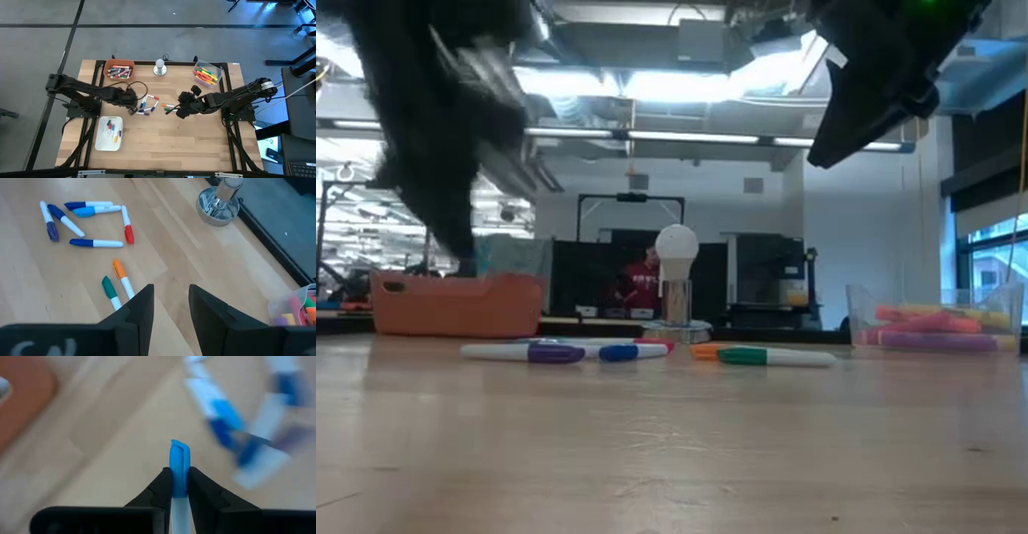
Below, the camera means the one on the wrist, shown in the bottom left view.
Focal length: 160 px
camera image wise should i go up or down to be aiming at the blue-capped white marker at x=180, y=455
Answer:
Up.
